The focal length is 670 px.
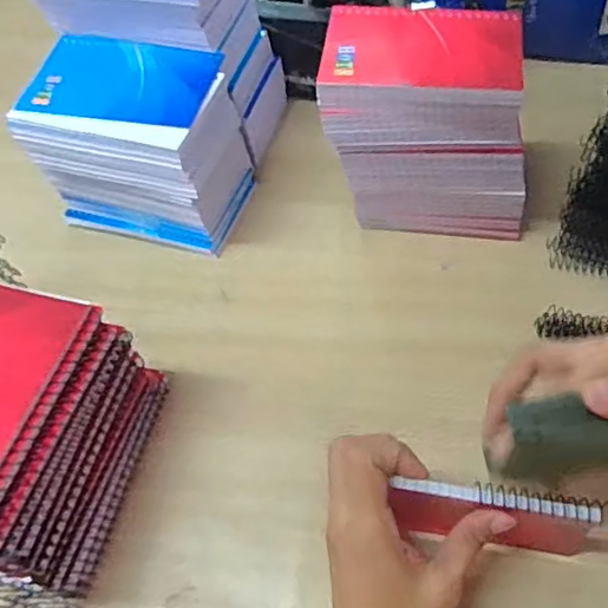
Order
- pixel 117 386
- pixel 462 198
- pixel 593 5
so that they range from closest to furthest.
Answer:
pixel 117 386
pixel 462 198
pixel 593 5

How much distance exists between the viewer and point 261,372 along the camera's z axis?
497 millimetres

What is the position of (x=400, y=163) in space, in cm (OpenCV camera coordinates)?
(7.6, -10.8, 49.2)

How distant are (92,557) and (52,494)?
0.074m

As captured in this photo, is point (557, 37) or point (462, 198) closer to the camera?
point (462, 198)

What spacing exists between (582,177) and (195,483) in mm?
383

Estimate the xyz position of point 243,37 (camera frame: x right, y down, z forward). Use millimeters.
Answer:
(-47, -229, 568)

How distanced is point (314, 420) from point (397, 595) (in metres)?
0.148

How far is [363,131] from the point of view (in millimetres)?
458

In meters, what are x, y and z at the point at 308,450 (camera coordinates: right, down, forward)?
(0.008, 0.097, 0.468)

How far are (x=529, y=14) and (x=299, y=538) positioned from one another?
19.57 inches

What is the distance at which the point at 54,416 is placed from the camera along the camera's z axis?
400 mm

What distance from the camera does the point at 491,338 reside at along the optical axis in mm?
502

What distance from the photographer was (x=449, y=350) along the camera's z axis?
0.502 meters

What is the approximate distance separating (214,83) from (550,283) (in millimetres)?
308

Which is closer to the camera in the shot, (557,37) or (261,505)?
(261,505)

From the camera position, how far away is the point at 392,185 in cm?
50.9

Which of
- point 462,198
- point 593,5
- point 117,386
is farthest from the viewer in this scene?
point 593,5

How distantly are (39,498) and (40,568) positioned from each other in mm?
45

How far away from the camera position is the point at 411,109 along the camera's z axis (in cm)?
43.4

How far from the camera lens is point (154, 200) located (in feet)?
1.783

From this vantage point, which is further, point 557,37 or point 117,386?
point 557,37

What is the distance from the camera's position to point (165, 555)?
0.459m
